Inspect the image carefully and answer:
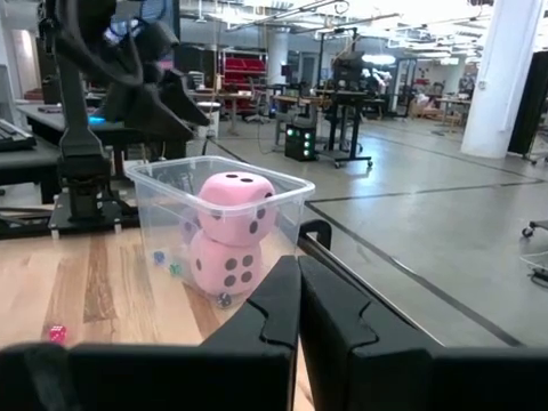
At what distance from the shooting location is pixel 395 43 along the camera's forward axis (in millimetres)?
6020

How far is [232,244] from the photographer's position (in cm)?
48.7

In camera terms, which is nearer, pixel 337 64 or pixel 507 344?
pixel 507 344

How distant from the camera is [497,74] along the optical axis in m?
5.347

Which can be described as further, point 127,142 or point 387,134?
point 387,134

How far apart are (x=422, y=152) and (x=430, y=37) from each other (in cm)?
183.6

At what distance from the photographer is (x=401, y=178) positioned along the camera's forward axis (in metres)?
4.594

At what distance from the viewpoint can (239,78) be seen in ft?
19.401

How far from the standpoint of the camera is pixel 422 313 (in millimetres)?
1988

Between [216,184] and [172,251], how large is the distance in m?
0.143

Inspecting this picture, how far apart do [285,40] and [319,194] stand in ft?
10.646

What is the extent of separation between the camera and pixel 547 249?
9.489ft

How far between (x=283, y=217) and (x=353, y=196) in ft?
11.035

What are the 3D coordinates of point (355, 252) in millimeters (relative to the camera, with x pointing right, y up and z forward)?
(566, -331, 2601)

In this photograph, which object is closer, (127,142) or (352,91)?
(127,142)

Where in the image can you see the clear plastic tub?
(161, 195)

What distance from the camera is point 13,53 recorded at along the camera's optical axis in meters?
4.751

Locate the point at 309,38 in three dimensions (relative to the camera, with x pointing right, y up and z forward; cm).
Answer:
(56.5, 265.4, 588.7)
